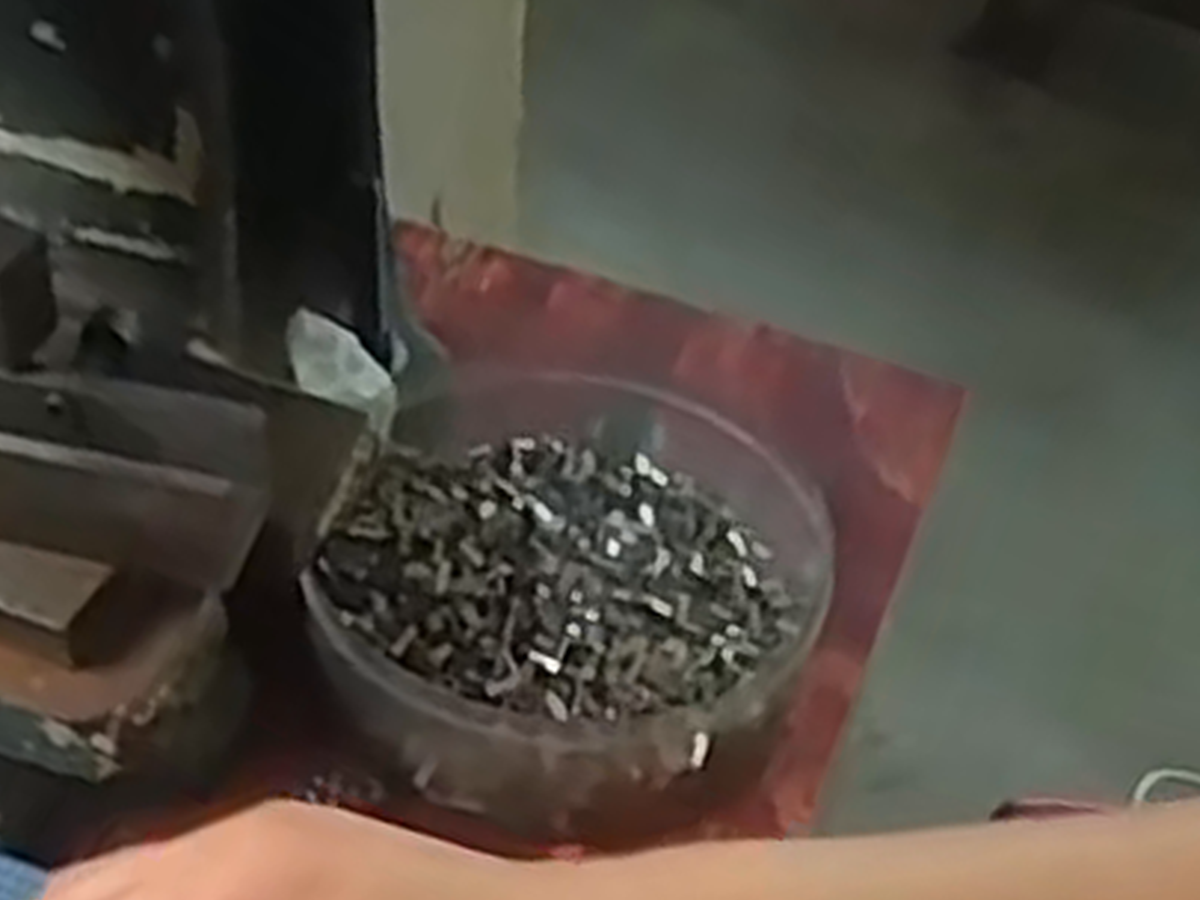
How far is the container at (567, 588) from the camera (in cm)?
48.0
